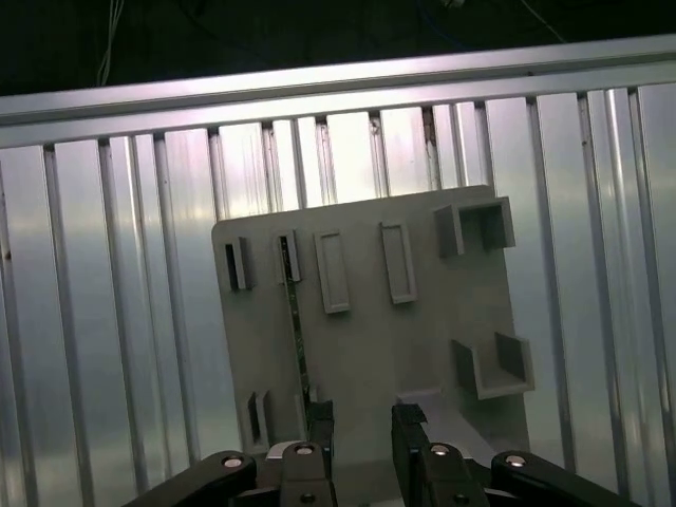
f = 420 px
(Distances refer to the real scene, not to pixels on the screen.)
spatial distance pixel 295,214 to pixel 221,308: 3.4 inches.
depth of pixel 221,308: 12.0 inches.
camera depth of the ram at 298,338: 11.7 inches.
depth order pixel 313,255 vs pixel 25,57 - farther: Pixel 25,57.
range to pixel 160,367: 12.0 inches.
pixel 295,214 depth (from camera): 11.8 inches.
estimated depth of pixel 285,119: 12.2 inches.
